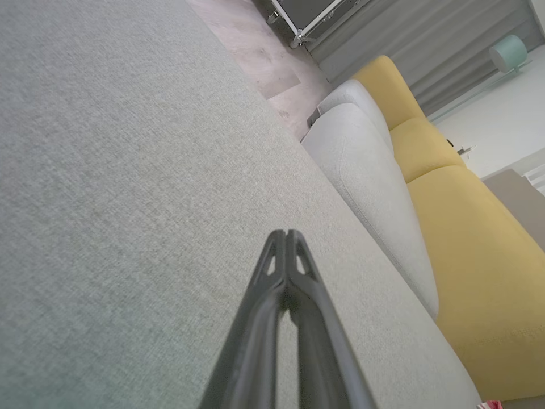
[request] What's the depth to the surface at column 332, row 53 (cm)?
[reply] About 324.6 cm.
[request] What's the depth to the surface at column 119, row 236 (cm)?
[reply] About 13.9 cm.
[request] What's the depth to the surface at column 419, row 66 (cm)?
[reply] About 307.4 cm.
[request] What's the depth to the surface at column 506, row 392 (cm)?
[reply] About 72.4 cm.
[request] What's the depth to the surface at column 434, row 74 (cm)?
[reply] About 307.1 cm.
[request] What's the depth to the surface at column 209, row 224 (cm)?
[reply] About 18.4 cm.
